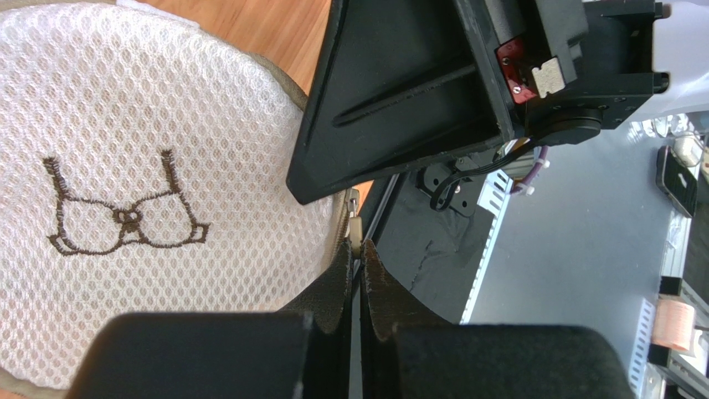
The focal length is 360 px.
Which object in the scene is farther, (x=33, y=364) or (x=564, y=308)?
(x=564, y=308)

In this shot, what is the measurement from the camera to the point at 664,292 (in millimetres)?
555

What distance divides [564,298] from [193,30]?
46.4cm

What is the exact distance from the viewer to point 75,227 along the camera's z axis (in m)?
0.125

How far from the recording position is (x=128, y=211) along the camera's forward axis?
0.127 meters

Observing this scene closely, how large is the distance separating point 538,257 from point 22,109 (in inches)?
17.12

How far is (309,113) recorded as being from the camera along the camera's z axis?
0.121 m

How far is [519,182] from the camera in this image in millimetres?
394

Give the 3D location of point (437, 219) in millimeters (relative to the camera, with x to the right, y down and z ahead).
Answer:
(71, 15, 331)

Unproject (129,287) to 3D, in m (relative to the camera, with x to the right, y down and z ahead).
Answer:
(-0.084, 0.031, 0.131)

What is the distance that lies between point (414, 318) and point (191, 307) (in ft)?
0.318

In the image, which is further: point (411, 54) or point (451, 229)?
point (451, 229)

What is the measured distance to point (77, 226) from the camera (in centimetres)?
12.5

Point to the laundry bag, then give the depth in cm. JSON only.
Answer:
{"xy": [150, 133], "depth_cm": 12.3}

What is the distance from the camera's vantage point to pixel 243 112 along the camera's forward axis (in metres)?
0.127

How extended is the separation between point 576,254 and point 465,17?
1.456ft

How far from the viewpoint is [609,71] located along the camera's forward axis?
0.223 m

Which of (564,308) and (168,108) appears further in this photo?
(564,308)
